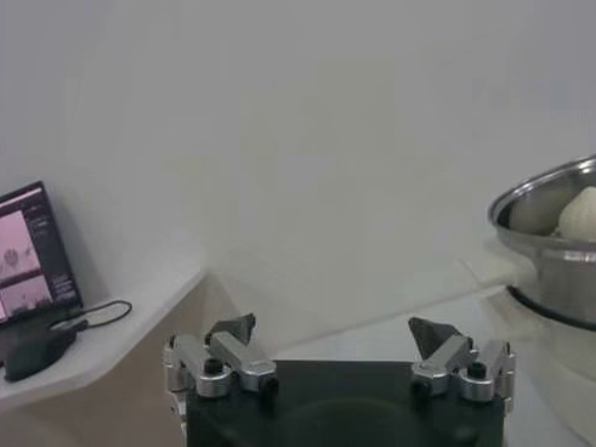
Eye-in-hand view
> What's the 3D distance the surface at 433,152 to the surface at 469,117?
7.9 centimetres
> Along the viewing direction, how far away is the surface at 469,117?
64.9 centimetres
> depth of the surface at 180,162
74.4 centimetres
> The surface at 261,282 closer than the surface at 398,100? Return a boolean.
False
